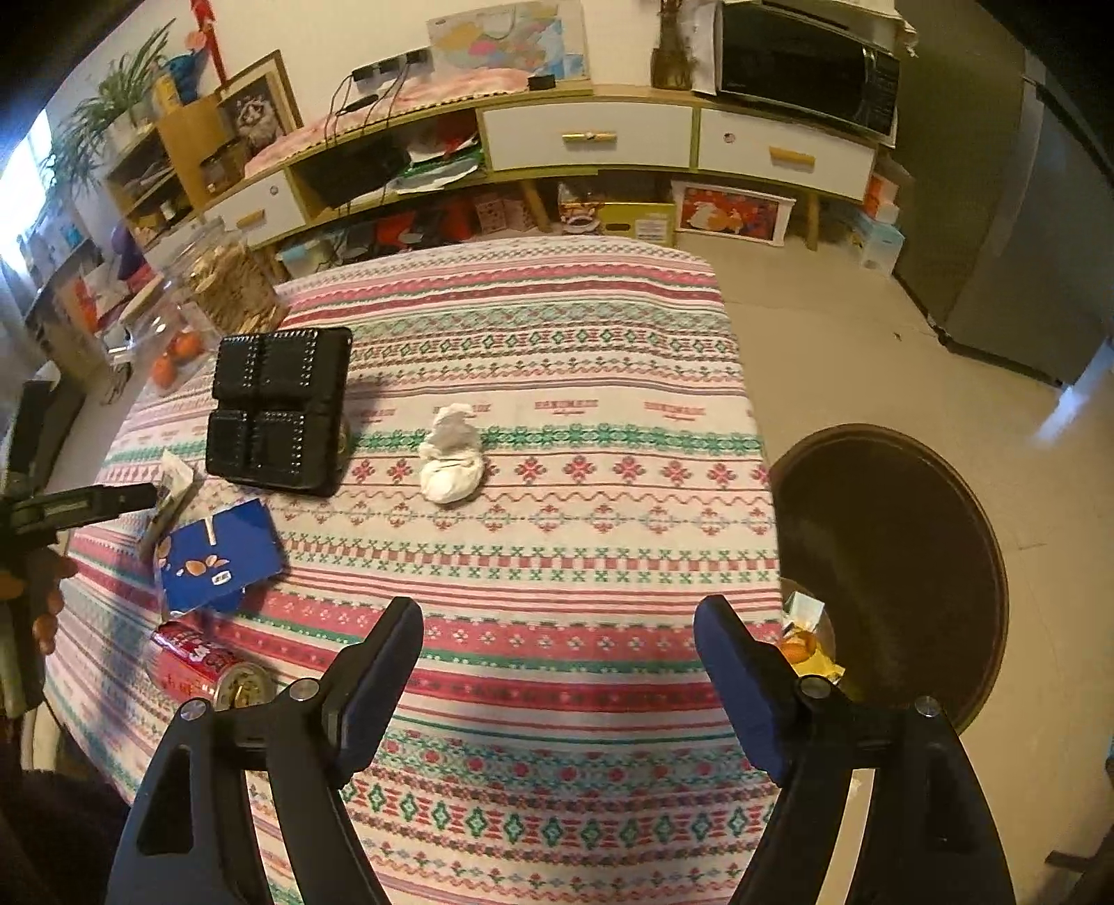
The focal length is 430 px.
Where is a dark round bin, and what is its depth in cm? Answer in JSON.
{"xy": [892, 571], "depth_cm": 34.2}
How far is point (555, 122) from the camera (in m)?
0.69
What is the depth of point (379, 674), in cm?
8.1
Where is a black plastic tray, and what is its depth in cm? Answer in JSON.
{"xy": [283, 411], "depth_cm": 22.2}
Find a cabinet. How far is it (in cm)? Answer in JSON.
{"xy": [592, 140], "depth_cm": 72.5}
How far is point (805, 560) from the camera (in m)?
0.44
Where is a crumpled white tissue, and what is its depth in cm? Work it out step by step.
Location: (451, 457)
Edges: (452, 404), (452, 503)
Size in pixels = 503 - 404 = 99 px
Real size ≈ 5.4 cm
Depth = focal length * real size / size in pixels = 430 * 5.4 / 99 = 23.5 cm
